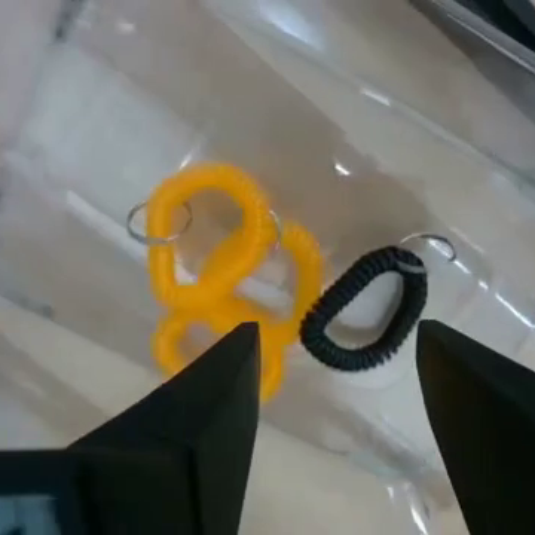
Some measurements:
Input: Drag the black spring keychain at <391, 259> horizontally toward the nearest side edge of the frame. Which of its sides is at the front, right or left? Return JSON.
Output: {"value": "right"}
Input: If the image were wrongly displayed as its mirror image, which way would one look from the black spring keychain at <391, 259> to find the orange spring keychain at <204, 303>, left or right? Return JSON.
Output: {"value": "right"}
